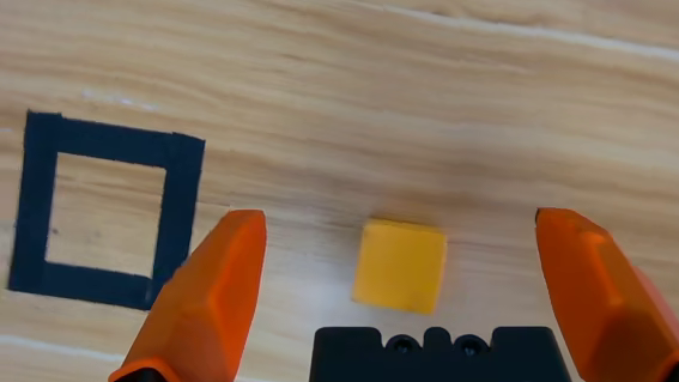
The black tape rectangle near (102,211) is how far from the yellow cube near (402,265) (inches)? Use a full sentence. Answer: A string stretched from the yellow cube near (402,265) to the black tape rectangle near (102,211) would measure 6.7 inches.
Edge to edge, how wide is the yellow cube near (402,265) (inches)? Use a full sentence. Answer: The breadth of the yellow cube near (402,265) is about 1.8 inches.
Hey, how wide's the black tape rectangle near (102,211) (inches)? Use a full sentence. Answer: Side to side, the width of the black tape rectangle near (102,211) is about 3.9 inches.
Range to the yellow cube near (402,265) (inches)? Use a full sentence. Answer: The yellow cube near (402,265) sits 9.6 inches from the camera.
Give me the depth of the black tape rectangle near (102,211). (in inches) Use a full sentence. Answer: From the lens, the black tape rectangle near (102,211) is about 10.3 inches away.
